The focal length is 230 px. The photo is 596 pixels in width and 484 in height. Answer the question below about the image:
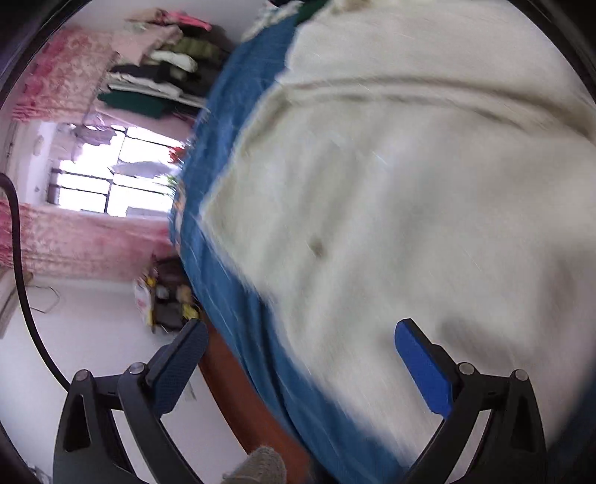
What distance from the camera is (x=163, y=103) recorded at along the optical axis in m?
1.119

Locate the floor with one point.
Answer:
[231,379]

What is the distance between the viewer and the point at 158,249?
6.074 ft

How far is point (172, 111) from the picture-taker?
47.69 inches

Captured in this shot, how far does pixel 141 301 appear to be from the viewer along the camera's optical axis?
168.3 cm

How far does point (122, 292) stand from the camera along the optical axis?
183.9 cm

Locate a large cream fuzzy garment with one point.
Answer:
[391,194]

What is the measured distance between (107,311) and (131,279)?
43.5cm

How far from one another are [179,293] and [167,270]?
0.833 feet

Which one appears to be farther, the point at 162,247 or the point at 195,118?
the point at 162,247

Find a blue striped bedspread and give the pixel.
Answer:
(212, 270)

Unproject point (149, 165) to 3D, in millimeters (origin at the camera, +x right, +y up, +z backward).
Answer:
(-1235, 741, -1489)

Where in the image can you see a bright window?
(112,179)

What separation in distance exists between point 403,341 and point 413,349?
0.011 meters

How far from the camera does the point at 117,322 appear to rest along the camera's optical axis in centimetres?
151.8

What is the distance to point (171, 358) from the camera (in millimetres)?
71

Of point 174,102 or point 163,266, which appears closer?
point 174,102

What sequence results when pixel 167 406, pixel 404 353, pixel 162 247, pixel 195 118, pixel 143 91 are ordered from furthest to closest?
pixel 162 247 > pixel 195 118 > pixel 143 91 > pixel 404 353 > pixel 167 406

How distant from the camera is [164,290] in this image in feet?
5.476

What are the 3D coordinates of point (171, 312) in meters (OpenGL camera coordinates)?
(-1.089, -0.487, -1.702)

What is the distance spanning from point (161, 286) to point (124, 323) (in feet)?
1.876
